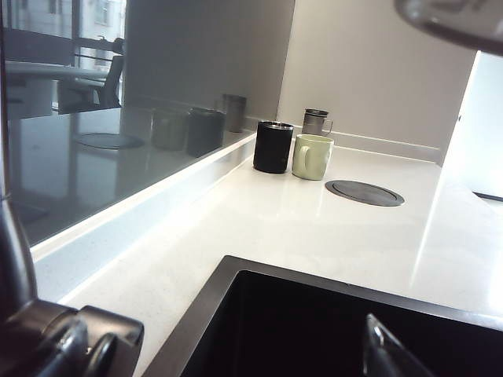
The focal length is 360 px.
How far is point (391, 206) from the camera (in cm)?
71.9
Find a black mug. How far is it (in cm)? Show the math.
Position in the image: (275, 135)
Opposite edges: (255, 144), (289, 149)
Size in pixels = √((289 − 255)² + (149 − 144)²) = 34 px
Actual size ≈ 8.0 cm
Distance = focal length × actual size ÷ size in pixels = 360 × 8.0 ÷ 34 = 84.7 cm
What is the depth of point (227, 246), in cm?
46.3
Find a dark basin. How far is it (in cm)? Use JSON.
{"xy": [261, 320], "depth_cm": 39.6}
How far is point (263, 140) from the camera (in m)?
0.81
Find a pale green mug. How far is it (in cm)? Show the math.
Position in the image: (313, 148)
Opposite edges: (294, 154), (329, 160)
Size in pixels = √((329 − 294)² + (160 − 154)²) = 36 px
Actual size ≈ 8.0 cm
Distance = focal length × actual size ÷ size in pixels = 360 × 8.0 ÷ 36 = 80.0 cm
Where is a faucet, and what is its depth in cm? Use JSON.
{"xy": [107, 341], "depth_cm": 15.2}
